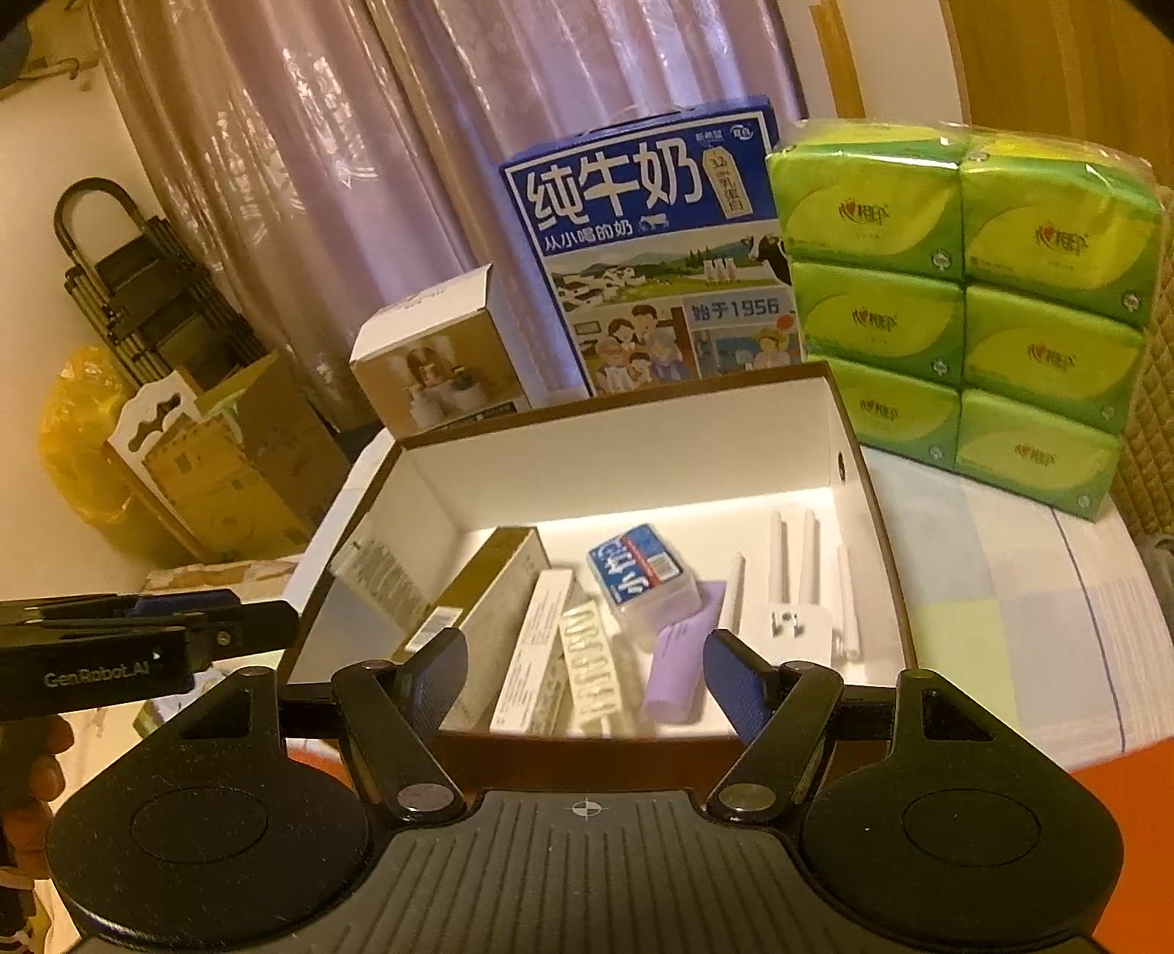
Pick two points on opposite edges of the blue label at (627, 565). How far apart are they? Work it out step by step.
Physical size ≈ 4.8 cm
Edges: (601, 580), (664, 546)
Size in the image = √((664 - 601)² + (580 - 546)²) = 72 px
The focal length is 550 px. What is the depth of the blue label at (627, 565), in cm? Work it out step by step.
Depth = focal length × physical size / size in the image = 550 × 4.8 / 72 = 36.7 cm
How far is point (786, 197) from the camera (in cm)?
30.8
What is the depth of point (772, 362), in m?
0.457
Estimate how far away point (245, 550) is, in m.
1.170
